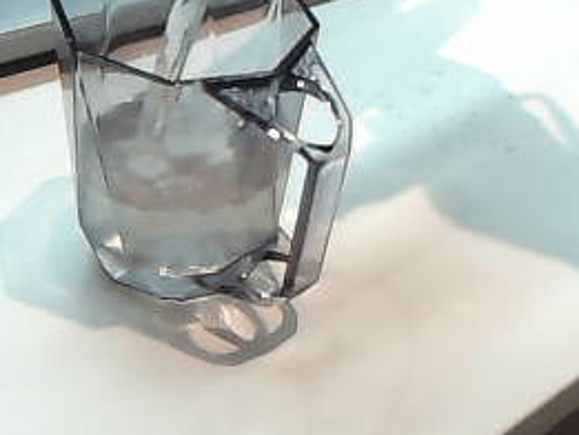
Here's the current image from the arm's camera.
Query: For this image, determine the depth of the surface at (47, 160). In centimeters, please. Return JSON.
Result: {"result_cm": 41.7}
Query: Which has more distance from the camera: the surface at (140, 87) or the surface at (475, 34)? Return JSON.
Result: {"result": "surface at (475, 34)"}
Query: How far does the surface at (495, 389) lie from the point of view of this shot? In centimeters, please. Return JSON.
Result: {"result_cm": 35.0}
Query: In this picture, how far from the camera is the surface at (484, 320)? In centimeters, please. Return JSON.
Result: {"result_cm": 37.2}
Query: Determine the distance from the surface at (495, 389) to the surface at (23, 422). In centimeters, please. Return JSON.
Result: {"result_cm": 15.5}
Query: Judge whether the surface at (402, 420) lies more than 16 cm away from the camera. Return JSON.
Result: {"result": true}
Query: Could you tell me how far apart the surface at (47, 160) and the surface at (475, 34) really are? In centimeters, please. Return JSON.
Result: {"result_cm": 23.0}
